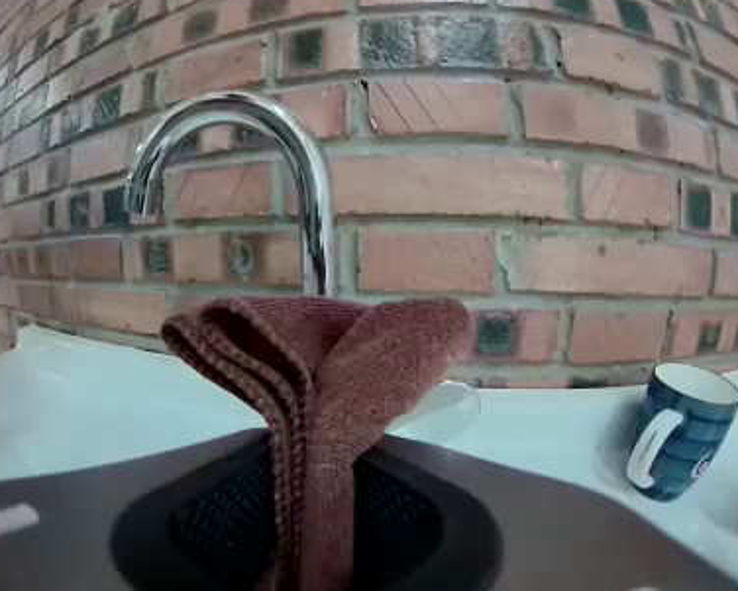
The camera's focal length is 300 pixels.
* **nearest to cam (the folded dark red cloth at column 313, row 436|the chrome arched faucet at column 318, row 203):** the folded dark red cloth
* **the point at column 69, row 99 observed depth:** 22.0 cm
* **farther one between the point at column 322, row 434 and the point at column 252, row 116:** the point at column 252, row 116
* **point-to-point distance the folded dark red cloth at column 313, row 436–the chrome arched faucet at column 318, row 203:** 12.4 cm
